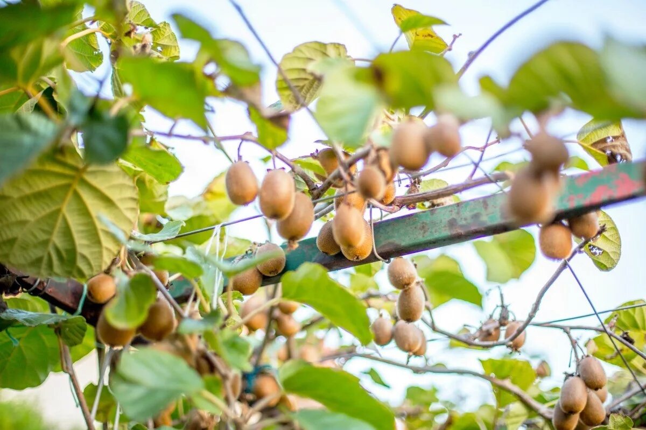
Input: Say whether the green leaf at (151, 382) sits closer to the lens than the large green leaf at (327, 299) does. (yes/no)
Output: Yes.
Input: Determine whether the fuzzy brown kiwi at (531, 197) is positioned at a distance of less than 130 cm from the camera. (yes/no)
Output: Yes.
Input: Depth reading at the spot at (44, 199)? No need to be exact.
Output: 116 cm.
